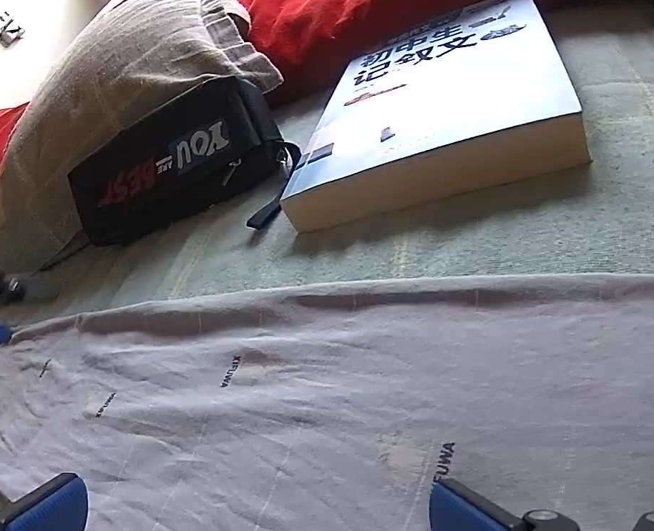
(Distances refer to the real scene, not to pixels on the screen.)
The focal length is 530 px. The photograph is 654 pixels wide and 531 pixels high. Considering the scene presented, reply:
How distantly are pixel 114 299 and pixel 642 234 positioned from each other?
1.154 feet

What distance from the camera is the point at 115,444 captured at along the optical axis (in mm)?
244

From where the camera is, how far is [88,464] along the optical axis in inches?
9.42

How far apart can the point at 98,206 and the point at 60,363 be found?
0.170m

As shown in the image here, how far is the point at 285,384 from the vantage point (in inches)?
8.83

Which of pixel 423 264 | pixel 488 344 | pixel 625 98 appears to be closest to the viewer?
pixel 488 344

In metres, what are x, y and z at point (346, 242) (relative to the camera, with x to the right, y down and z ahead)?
(0.011, -0.013, 0.291)

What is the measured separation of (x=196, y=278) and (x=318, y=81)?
279 millimetres

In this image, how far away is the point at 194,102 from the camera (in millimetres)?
416

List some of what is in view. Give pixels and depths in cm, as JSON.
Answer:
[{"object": "grey shirt", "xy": [350, 411], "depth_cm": 19.5}, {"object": "black pouch", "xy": [172, 161], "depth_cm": 42.6}]

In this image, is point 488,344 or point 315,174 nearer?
point 488,344

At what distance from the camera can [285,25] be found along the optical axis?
54.8 cm

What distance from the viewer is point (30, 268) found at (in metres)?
0.542

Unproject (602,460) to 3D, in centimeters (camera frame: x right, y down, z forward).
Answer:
(8.3, 5.3, 13.4)

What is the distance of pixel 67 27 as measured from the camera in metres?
1.999

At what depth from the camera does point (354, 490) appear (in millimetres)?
166

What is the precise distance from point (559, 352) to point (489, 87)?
19.1 cm

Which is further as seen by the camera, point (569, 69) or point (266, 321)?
point (569, 69)
